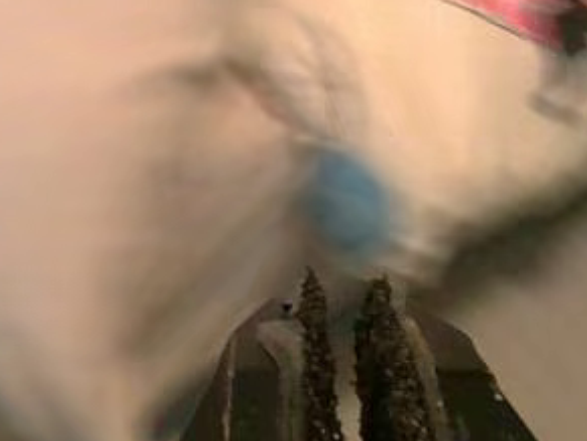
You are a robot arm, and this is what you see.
<question>Let me know the depth of the spot at (523, 115). In centimetres, please.</question>
<answer>approximately 61 cm</answer>
<question>I'd like the distance from the camera to the spot at (473, 137). In centimetres, please.</question>
<answer>approximately 58 cm</answer>
<question>how far apart the spot at (398, 198) and the spot at (523, 115)
In centimetres, please.</question>
<answer>approximately 13 cm</answer>
<question>Say the depth of the spot at (226, 61). In centimetres, please.</question>
<answer>approximately 47 cm</answer>
<question>How far does the camera sit from the spot at (194, 174) (centimetres)?</question>
<answer>approximately 45 cm</answer>
